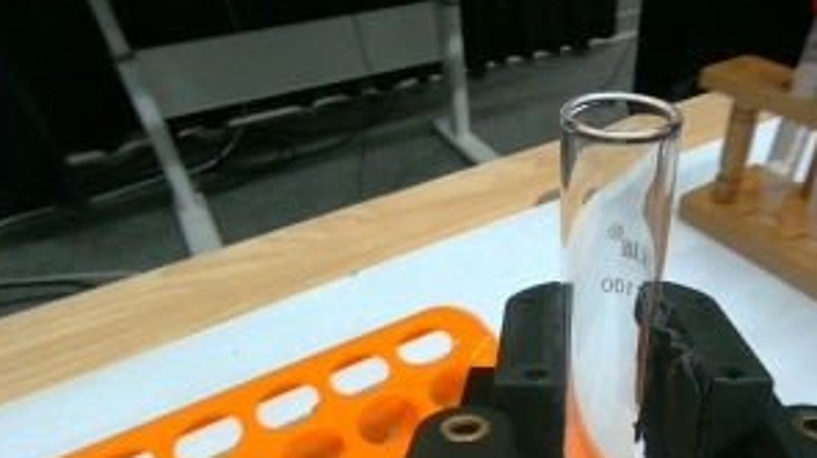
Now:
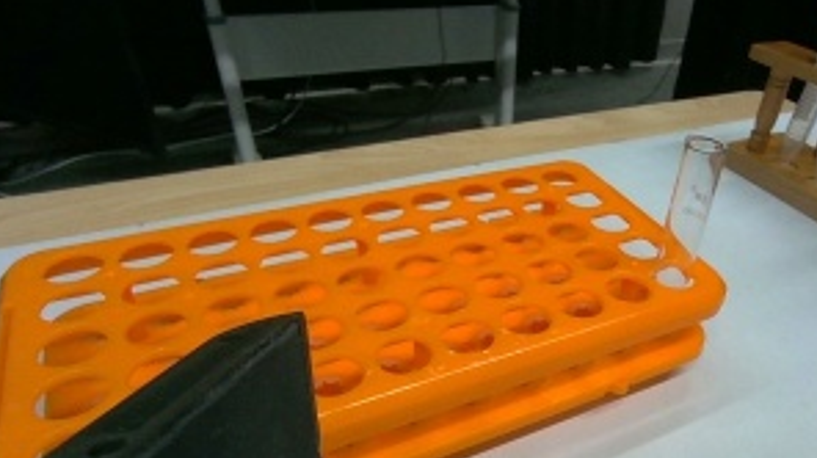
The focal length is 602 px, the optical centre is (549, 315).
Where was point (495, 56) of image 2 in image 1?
[441, 56]
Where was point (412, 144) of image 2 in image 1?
[286, 236]
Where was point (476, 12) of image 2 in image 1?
[414, 11]
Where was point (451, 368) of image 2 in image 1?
out of view
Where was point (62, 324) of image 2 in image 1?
out of view
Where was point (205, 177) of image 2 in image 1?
out of view
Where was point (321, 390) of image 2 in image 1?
out of view
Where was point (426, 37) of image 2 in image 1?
[362, 45]
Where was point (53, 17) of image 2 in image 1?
out of view
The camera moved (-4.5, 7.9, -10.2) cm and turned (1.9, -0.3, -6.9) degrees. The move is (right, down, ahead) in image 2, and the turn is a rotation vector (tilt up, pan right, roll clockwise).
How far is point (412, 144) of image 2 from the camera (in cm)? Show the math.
Match in image 1: (286, 236)
Lens distortion: small
Without the rotation = (286, 236) rotated by (-1.9, 0.3, 6.9) degrees = (301, 226)
Disparity in x = 301 - 412 = -111 px
Pixels from centre = 301 - 549 = -248 px
Depth = (focal length * move right - pixels from centre * move ahead) / disparity = (602 * (-4.5) - (-248) * (-10.2)) / (-111) = (-2709 - 2529.6) / (-111) = -5238.6 / (-111) = 47.2 cm
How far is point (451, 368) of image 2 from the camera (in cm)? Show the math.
Match in image 1: out of view, so can't triangulate
Estimated depth ~ 19.2 cm
